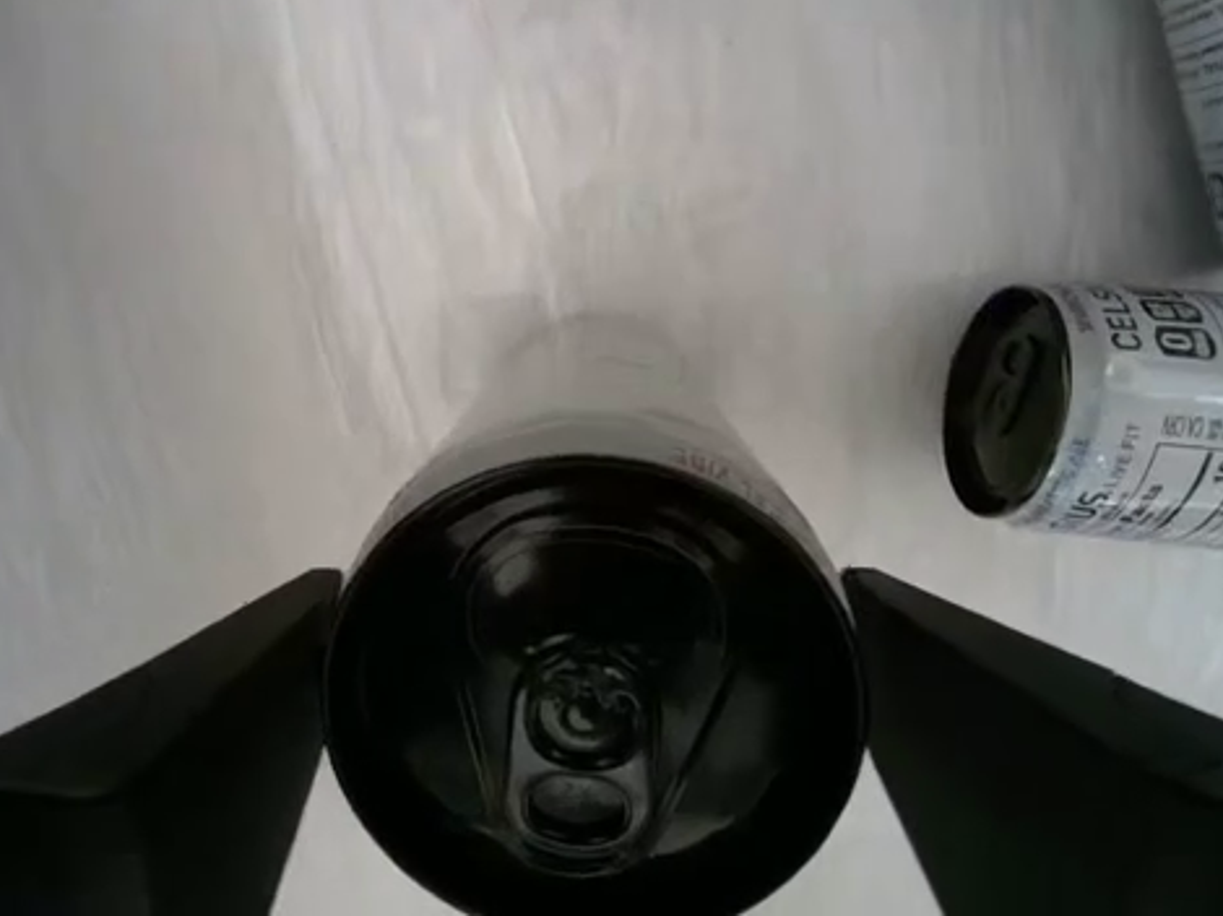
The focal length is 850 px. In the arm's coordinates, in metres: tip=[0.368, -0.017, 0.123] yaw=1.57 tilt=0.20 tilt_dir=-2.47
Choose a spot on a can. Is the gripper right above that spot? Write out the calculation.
Can: pixel (1135, 407)
Spot straight below the gripper: (582, 602)
Gap right in the picture ≈ 0.103 m
Gap up in the picture ≈ 0.018 m
Picture right, in the arm's axes = (cos(yaw), sin(yaw)) = (cos(1.57), sin(1.57)) = (0.001, 1.000)
Picture up, in the arm's axes = (-sin(yaw), cos(yaw)) = (-1.000, 0.001)
Move = gap right * picture right + gap up * picture up = 0.103 * (0.001, 1.000) + 0.018 * (-1.000, 0.001) = (-0.018, 0.103) m
Target = tip + move = (0.368, -0.017) + (-0.018, 0.103) = (0.350, 0.086) m
Distance to move = sqrt((-0.018)^2 + 0.103^2) = 0.105 m
Lined up (within 0.02 m)? 0.105 >= 0.02, so no
